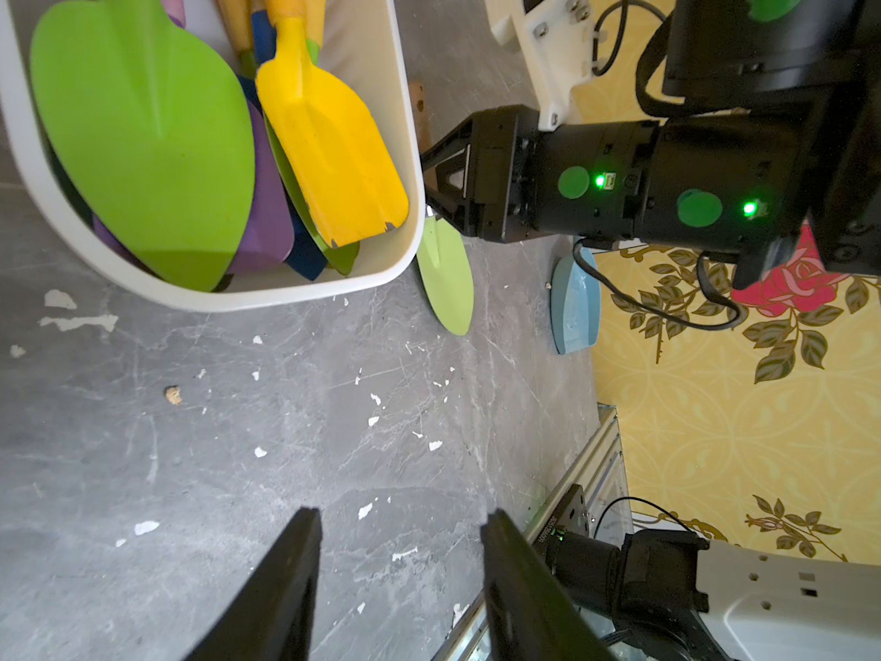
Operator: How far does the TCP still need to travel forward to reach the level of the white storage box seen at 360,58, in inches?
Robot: 7.8in
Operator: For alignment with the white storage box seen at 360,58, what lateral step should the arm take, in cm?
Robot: left 1.8cm
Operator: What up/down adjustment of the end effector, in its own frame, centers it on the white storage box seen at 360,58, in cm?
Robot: up 11.9cm
